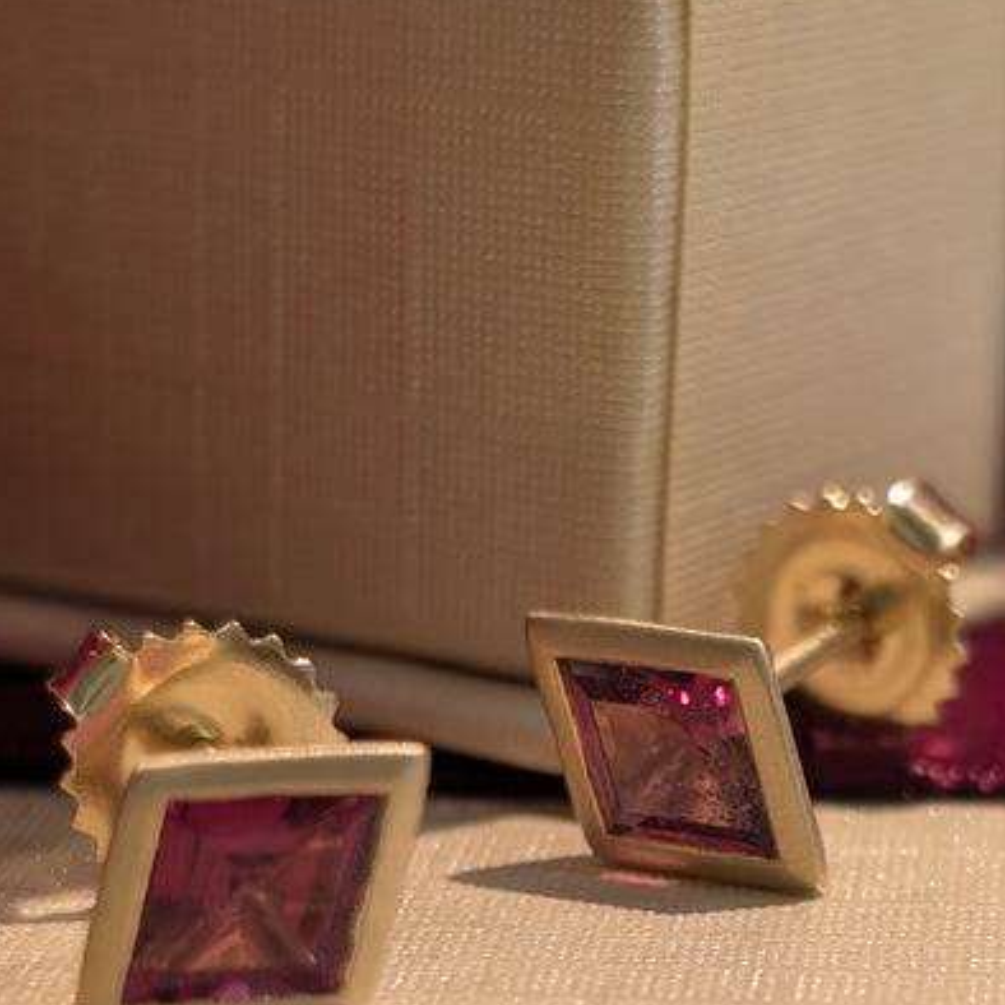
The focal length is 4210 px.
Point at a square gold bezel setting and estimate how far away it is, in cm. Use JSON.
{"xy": [243, 784], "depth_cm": 10.6}
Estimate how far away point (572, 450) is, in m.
0.13
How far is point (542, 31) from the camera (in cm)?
12.2
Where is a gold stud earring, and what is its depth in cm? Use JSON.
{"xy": [720, 695], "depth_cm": 11.4}
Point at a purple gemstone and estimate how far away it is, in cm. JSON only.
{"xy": [253, 899], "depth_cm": 10.7}
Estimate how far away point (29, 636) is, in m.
0.14
